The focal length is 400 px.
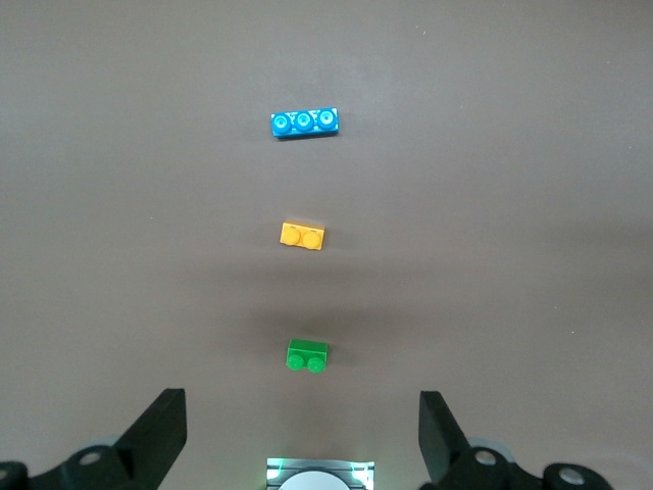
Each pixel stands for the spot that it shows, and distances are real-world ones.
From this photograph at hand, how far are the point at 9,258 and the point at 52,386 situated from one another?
234 millimetres

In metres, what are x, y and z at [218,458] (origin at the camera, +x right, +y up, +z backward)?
(-0.203, -0.384, -0.720)

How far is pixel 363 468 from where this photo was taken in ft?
2.367

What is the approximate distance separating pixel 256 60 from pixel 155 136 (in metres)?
0.191

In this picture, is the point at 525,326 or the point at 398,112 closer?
the point at 398,112

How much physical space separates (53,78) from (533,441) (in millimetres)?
990

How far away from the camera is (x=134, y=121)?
595 mm

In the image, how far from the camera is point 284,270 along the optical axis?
642 mm

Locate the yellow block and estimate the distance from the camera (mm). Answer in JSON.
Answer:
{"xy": [304, 236], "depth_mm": 593}

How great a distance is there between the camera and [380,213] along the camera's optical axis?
2.039 feet

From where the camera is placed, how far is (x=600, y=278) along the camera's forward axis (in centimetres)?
64.0

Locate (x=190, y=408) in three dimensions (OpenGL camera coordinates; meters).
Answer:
(-0.248, -0.283, -0.698)

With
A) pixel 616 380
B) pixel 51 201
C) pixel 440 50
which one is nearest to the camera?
pixel 440 50

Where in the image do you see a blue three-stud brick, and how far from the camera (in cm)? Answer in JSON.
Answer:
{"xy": [304, 121], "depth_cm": 55.2}

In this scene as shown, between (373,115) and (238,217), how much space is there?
0.855ft

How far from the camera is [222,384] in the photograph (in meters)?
0.687

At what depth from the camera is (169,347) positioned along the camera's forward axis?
0.673 metres

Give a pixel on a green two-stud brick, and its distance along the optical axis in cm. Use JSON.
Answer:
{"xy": [308, 355], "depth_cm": 62.7}

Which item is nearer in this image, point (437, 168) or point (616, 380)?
point (437, 168)

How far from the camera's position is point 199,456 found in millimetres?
720
